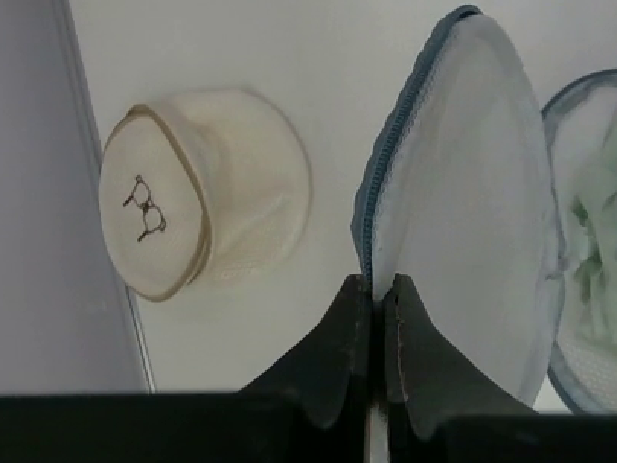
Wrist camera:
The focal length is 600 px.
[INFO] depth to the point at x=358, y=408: 2.9 inches.
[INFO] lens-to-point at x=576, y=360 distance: 10.1 inches.
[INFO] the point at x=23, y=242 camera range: 24.0 inches.
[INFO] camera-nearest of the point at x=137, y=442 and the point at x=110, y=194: The point at x=137, y=442.
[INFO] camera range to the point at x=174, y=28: 21.1 inches.
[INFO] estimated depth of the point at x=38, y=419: 1.4 inches.
